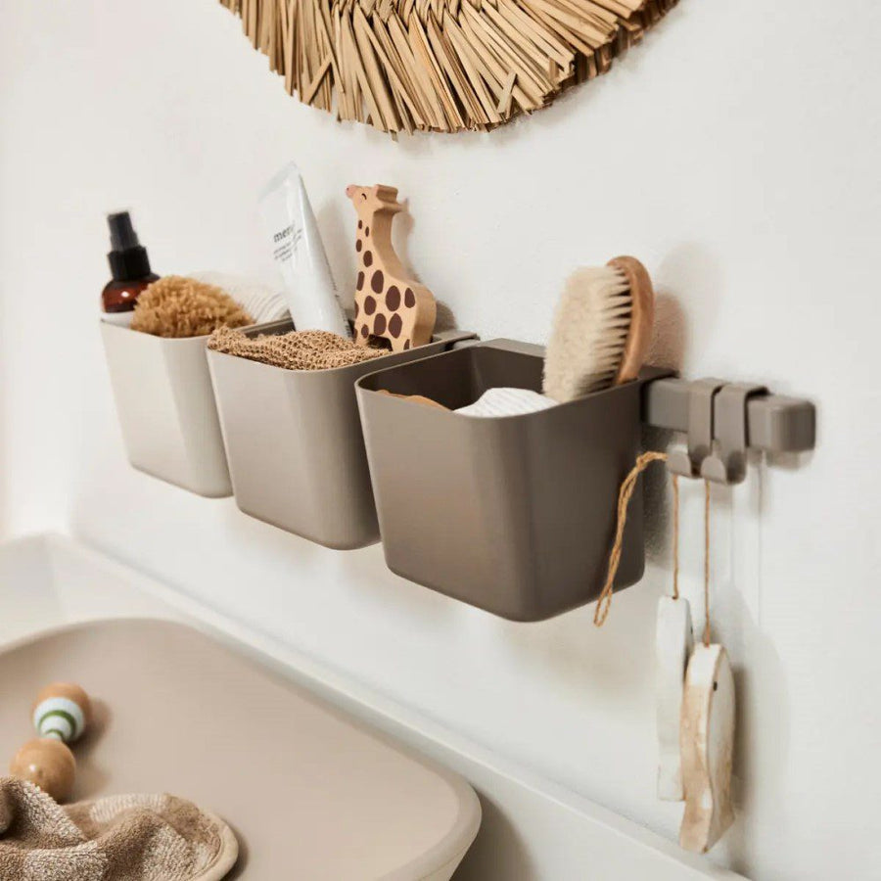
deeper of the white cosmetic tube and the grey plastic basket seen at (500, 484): The white cosmetic tube
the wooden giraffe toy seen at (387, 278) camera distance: 108.8 centimeters
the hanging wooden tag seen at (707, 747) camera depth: 93.7 centimeters
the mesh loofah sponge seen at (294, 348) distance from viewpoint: 106.8 centimeters
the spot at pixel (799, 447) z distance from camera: 90.3 centimeters
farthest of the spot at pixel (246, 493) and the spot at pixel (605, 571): The spot at pixel (246, 493)
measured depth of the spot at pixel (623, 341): 92.4 centimeters
